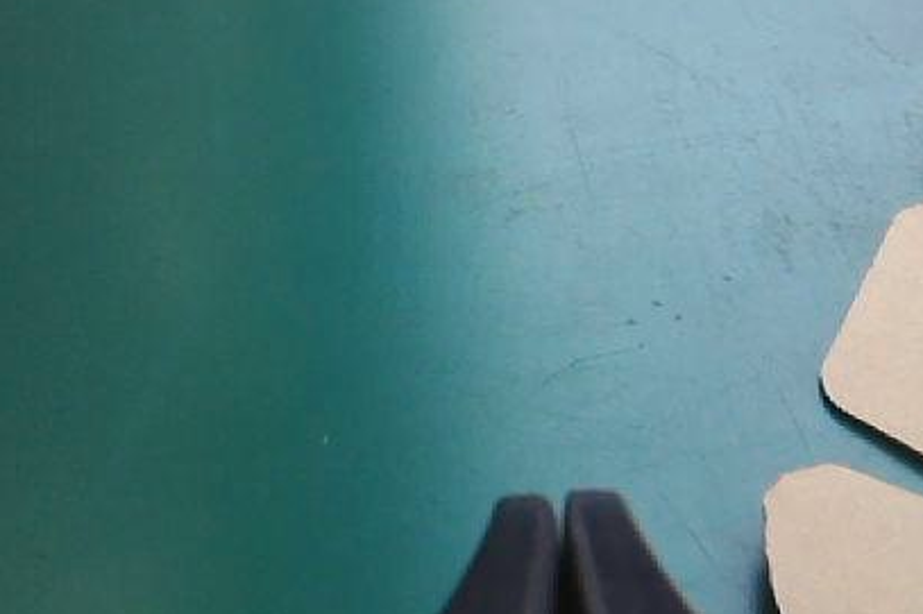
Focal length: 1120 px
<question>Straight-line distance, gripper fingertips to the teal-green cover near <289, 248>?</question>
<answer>Around 0.34 m to the teal-green cover near <289, 248>.</answer>
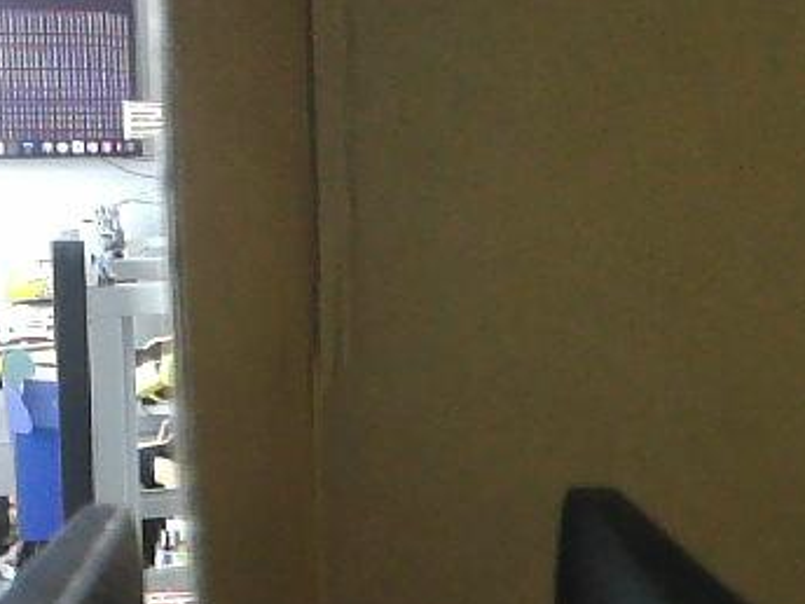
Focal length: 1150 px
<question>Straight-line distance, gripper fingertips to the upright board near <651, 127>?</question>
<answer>Around 0.07 m to the upright board near <651, 127>.</answer>
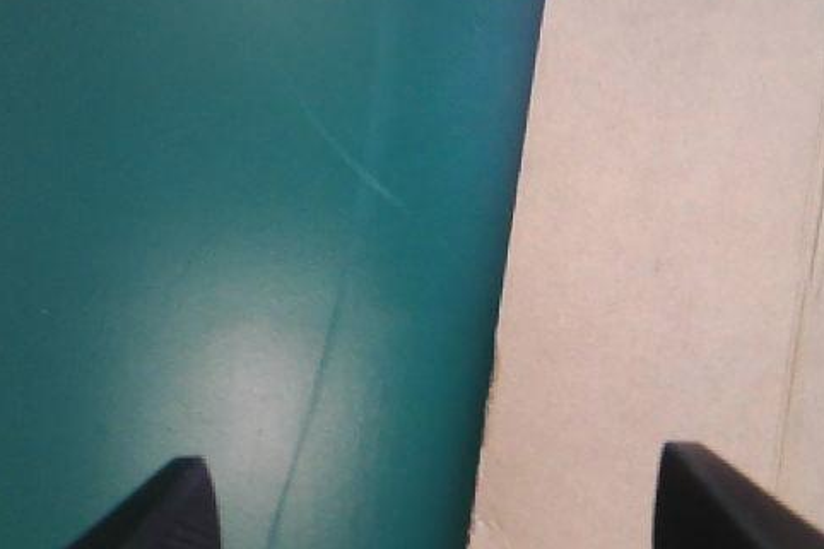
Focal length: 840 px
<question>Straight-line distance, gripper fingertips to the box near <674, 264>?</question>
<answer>Around 0.19 m to the box near <674, 264>.</answer>
